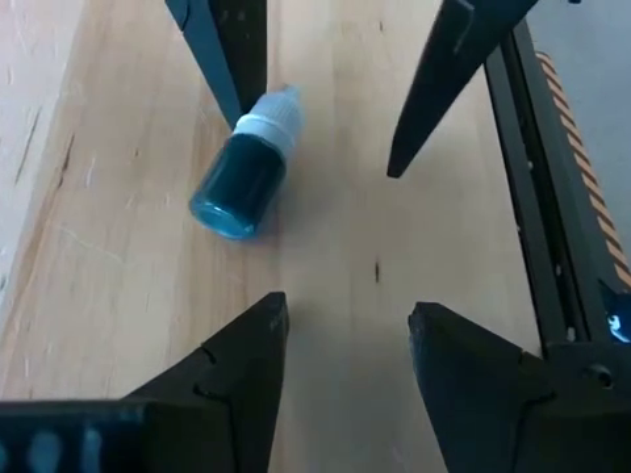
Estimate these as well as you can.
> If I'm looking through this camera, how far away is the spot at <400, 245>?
122 millimetres
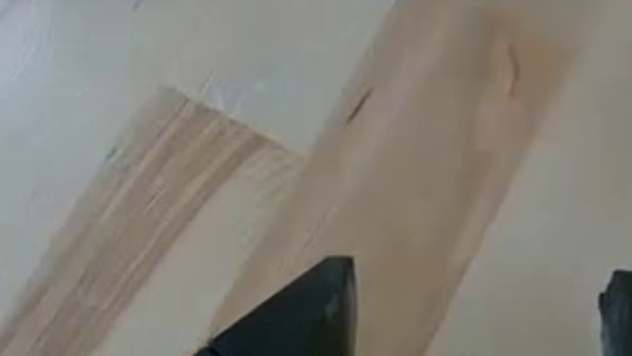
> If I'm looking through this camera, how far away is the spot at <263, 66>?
172 millimetres
